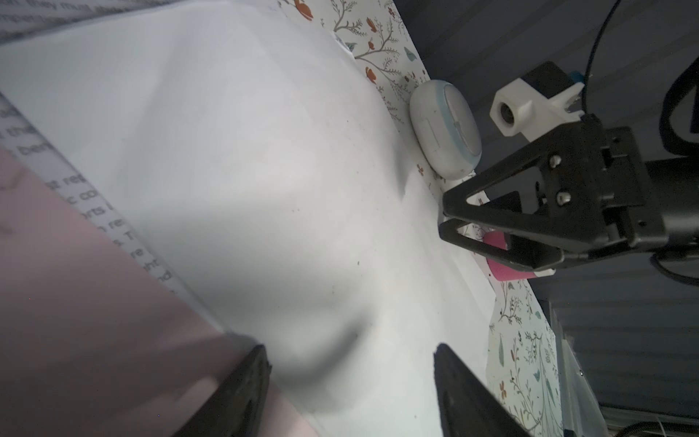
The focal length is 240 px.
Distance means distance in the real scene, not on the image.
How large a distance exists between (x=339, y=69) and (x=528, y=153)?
5.74 inches

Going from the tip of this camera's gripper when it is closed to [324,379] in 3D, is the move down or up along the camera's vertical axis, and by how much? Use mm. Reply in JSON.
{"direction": "down", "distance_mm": 20}

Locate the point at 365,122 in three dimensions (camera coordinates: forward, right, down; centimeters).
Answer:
(19.9, 1.2, -7.2)

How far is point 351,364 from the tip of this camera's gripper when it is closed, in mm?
39

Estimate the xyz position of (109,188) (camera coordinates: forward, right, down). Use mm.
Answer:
(81, -80, -9)

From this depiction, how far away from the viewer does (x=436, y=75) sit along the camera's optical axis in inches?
16.35

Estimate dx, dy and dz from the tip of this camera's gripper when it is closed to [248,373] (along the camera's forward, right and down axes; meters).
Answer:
(-0.016, -0.031, -0.005)

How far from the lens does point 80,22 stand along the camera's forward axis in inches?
3.48

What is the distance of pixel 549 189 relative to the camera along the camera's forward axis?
144 mm

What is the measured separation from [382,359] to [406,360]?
0.069 feet

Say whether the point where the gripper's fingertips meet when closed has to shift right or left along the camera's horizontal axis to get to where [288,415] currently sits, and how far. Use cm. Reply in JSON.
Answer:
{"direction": "left", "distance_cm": 2.4}

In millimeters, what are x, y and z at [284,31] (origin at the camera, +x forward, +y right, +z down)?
(161, -43, -115)

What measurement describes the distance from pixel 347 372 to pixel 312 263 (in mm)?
55

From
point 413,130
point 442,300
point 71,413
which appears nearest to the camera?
point 71,413

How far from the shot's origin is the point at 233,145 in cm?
11.4

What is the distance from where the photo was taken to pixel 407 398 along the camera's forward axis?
147mm

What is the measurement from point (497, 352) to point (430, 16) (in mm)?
445

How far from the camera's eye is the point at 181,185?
0.096m

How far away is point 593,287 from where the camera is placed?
43.5cm

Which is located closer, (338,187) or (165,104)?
(165,104)

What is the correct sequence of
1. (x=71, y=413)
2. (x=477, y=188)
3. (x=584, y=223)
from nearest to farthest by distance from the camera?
1. (x=71, y=413)
2. (x=584, y=223)
3. (x=477, y=188)

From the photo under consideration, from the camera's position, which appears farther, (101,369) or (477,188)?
(477,188)

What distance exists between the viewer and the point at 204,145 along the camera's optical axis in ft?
0.345

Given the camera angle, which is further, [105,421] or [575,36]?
[575,36]

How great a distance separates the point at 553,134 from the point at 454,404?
14.7 centimetres

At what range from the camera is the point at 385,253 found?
16.6 centimetres

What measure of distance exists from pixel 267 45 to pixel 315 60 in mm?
39
